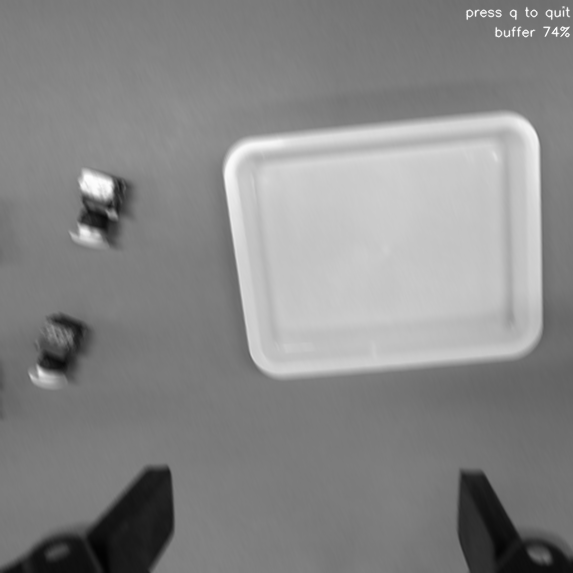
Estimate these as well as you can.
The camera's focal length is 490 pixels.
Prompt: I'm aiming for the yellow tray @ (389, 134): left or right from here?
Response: right

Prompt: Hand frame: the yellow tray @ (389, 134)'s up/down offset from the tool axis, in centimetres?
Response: 19.6 cm up

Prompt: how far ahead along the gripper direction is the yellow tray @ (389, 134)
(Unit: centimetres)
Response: 36.9 cm

